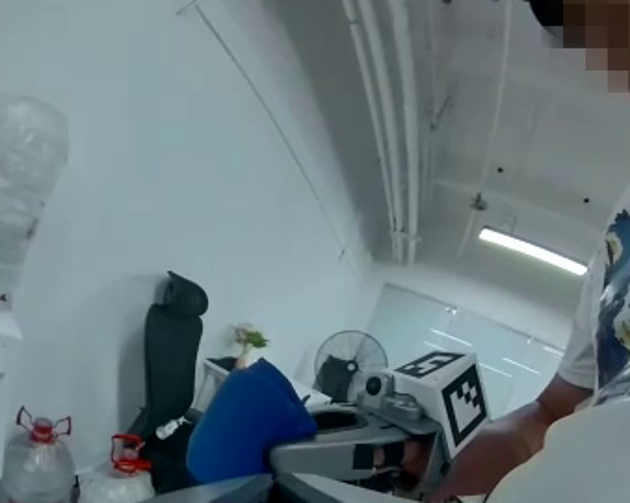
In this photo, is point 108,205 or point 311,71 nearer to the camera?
point 108,205

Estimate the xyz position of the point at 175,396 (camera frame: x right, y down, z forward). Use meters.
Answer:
(-0.625, 0.629, 1.038)

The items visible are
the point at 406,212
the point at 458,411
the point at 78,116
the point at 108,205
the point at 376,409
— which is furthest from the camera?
the point at 406,212

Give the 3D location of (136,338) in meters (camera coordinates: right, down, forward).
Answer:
(-0.781, 0.351, 1.035)

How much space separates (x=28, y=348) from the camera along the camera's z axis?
2.031 feet

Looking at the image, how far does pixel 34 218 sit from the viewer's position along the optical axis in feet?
1.703

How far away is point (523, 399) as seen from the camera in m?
2.945

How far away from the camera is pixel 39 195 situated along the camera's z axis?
52.4cm

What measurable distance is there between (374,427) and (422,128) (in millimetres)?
2847

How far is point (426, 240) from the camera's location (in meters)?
4.179

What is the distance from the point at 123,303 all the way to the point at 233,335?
81.8 centimetres

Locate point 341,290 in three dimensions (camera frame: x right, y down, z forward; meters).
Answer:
(0.313, 0.454, 3.331)

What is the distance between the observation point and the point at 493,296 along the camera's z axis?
3624mm

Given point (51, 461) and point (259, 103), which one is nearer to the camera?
point (51, 461)

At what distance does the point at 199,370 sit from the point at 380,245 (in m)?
3.327

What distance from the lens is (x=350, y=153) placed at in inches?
107.56

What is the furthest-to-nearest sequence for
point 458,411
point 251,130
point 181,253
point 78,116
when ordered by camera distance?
point 251,130, point 181,253, point 78,116, point 458,411

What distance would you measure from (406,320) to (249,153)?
10.462 ft

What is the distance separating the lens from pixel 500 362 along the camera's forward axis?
3.240m

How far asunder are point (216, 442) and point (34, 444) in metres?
0.945

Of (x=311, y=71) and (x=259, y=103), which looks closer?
(x=259, y=103)

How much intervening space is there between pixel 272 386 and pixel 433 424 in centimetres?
13.0

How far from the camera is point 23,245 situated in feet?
1.640
